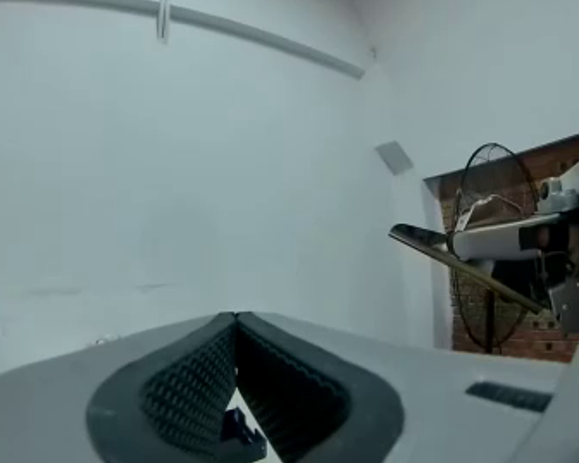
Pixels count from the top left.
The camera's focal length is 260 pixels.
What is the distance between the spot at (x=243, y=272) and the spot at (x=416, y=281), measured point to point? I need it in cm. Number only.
111
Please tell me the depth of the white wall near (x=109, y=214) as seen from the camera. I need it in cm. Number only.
68
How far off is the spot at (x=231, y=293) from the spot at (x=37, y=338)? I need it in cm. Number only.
65
